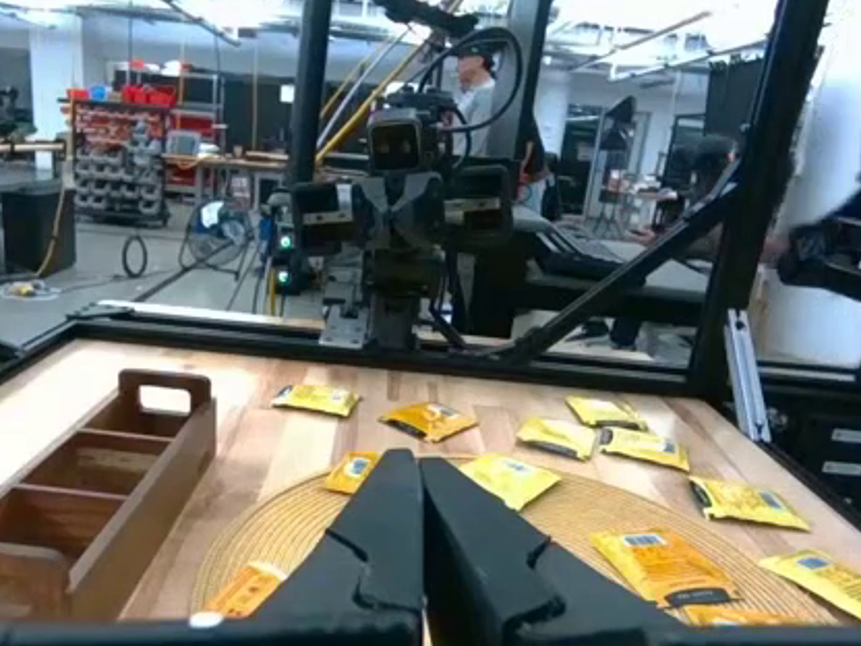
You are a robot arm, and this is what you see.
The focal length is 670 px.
do i go right to grab the wooden box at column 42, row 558?
no
Robot, how far up or down in your own frame do you need to shift to line up with the wooden box, in inches?
down 5.0 in
how far ahead of the gripper tips is the wooden box along its axis
In inches, please.
6.0 in
